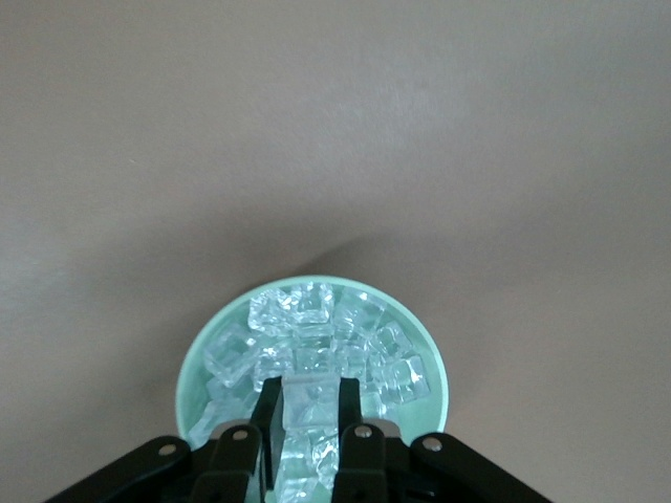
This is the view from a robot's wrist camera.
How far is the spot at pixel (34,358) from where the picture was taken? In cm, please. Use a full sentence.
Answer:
In camera coordinates, the spot at pixel (34,358) has a depth of 24.0cm.
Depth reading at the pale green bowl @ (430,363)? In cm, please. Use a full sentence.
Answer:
The camera depth at the pale green bowl @ (430,363) is 20.4cm.
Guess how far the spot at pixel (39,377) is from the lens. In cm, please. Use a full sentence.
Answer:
The spot at pixel (39,377) is at a depth of 24.2cm.
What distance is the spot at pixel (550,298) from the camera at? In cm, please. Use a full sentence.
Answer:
The camera is separated from the spot at pixel (550,298) by 25.6cm.
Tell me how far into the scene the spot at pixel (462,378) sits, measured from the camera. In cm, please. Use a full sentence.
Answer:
The camera depth at the spot at pixel (462,378) is 26.1cm.
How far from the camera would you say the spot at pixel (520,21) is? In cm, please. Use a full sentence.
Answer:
The spot at pixel (520,21) has a depth from the camera of 22.5cm.
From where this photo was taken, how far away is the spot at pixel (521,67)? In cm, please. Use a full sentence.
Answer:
Relative to the camera, the spot at pixel (521,67) sits at a depth of 23.0cm.
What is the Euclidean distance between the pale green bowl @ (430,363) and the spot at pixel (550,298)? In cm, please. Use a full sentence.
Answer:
The distance separating the pale green bowl @ (430,363) and the spot at pixel (550,298) is roughly 10.6cm.
